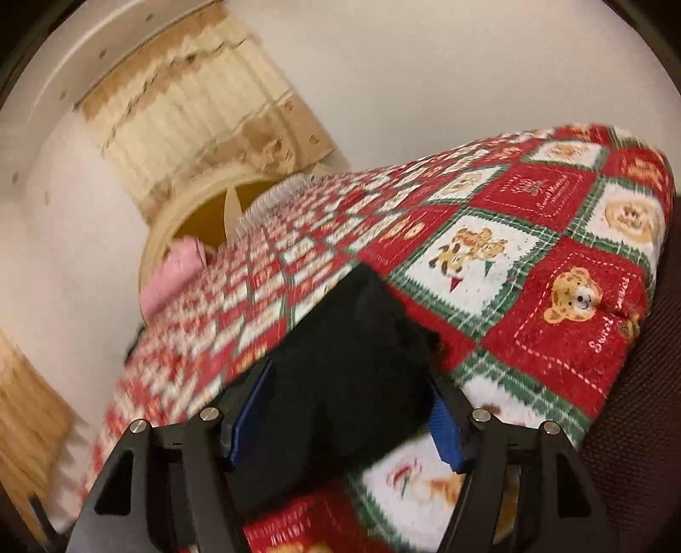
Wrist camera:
Estimate the distance that separates the surface at x=184, y=310 and the surface at x=416, y=312. (Unit: centimetres) Leave out the unit. Answer: 101.9
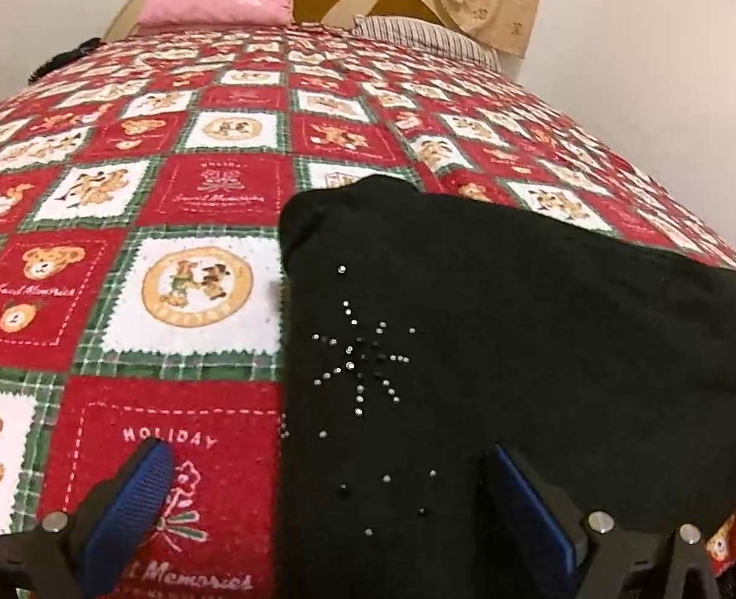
Estimate the distance that separates the surface at x=463, y=547 and the surface at x=338, y=530. (Unit: centimetres) Leave out the unit. Answer: 3.5
